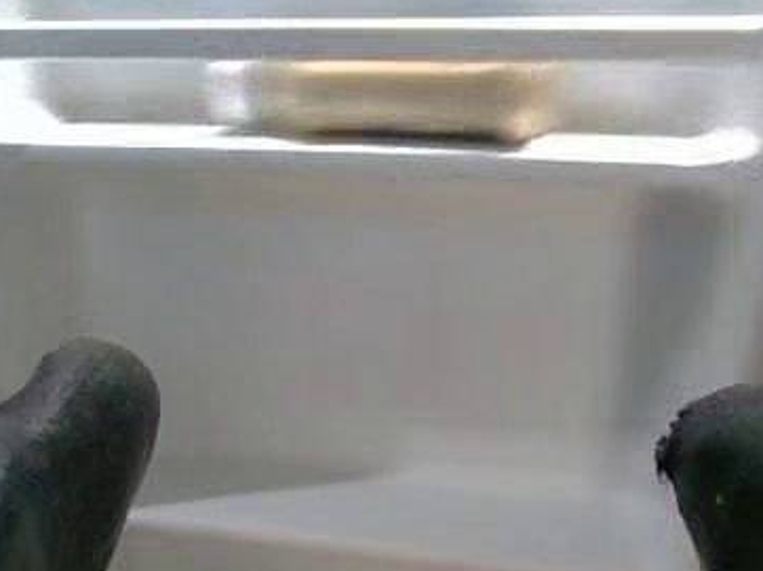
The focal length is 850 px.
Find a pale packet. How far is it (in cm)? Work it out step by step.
Pixel: (384, 97)
Edge pixels: (209, 103), (553, 103)
Size in pixels = 553 - 209 = 344 px
Actual size ≈ 14.6 cm
Distance from the camera = focal length × actual size / size in pixels = 850 × 14.6 / 344 = 36.1 cm
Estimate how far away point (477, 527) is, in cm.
46.0
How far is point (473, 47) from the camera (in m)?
0.316
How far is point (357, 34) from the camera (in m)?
0.324
